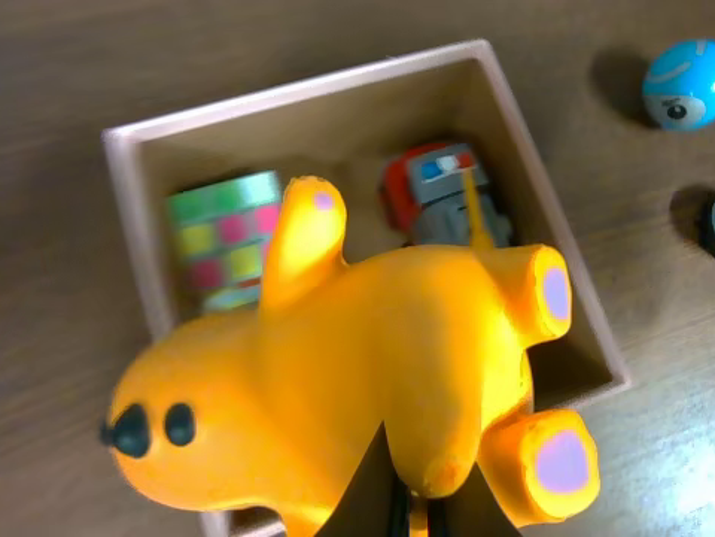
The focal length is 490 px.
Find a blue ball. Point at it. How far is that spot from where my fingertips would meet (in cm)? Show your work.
Where the fingertips would meet: at (418, 440), depth ≈ 9.5 cm
Blue ball: at (691, 82), depth ≈ 32.4 cm
Ahead = object depth − fingertip depth = 32.4 − 9.5 = 22.9 cm
Right of the fingertips ≈ 18.2 cm
Down from the fingertips ≈ -15.9 cm
Total distance = √(ahead² + right² + down²) = √(22.9² + 18.2² + (-15.9)²) = 33.3 cm
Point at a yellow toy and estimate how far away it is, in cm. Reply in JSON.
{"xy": [383, 340], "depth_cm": 8.8}
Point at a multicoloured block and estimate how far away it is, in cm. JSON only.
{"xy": [224, 214], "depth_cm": 25.7}
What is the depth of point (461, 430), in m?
0.08
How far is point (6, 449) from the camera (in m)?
0.27
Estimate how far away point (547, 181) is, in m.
0.24
